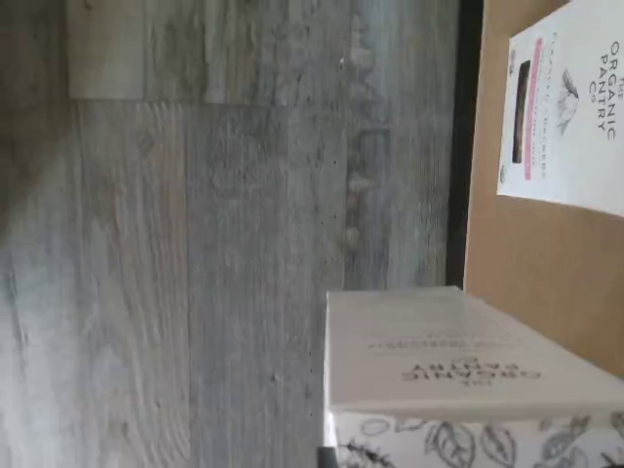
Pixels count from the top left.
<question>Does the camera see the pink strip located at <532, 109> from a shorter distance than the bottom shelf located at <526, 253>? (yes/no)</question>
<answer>Yes.</answer>
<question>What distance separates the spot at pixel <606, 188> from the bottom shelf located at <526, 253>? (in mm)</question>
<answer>175 mm.</answer>
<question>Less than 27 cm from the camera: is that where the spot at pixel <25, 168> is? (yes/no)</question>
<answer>No.</answer>
